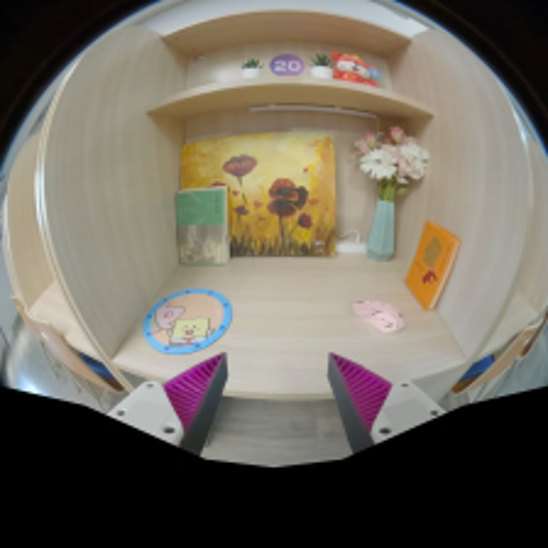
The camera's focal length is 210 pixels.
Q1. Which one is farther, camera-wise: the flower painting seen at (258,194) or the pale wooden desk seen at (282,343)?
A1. the flower painting

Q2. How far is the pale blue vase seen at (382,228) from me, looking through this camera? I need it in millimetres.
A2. 574 mm

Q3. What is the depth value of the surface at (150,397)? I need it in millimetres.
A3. 80 mm

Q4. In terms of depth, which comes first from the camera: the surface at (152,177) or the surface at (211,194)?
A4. the surface at (152,177)

